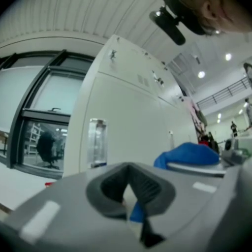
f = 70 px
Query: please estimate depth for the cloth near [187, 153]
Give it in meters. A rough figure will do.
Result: 0.09
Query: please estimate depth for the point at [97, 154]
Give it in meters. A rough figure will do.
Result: 0.15
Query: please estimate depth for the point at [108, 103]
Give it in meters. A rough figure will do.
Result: 0.20
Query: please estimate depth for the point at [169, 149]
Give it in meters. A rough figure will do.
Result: 0.27
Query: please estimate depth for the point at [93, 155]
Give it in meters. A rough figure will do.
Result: 0.14
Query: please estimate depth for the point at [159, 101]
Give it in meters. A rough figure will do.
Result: 0.34
